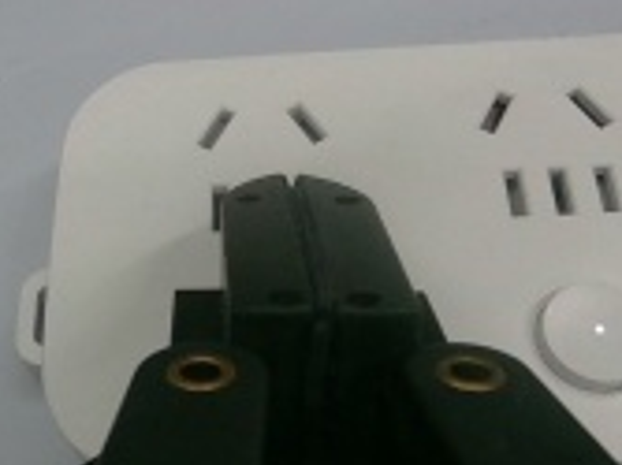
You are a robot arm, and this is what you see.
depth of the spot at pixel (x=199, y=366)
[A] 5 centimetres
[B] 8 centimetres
[B]
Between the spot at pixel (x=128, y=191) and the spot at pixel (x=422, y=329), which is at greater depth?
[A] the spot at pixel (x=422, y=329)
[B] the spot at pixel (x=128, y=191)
[B]
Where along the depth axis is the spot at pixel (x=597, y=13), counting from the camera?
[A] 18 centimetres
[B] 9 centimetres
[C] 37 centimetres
[A]
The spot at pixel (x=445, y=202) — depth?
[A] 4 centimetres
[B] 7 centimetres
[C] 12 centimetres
[C]
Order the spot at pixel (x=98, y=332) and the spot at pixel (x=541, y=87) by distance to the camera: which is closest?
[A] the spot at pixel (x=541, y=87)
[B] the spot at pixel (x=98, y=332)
[B]
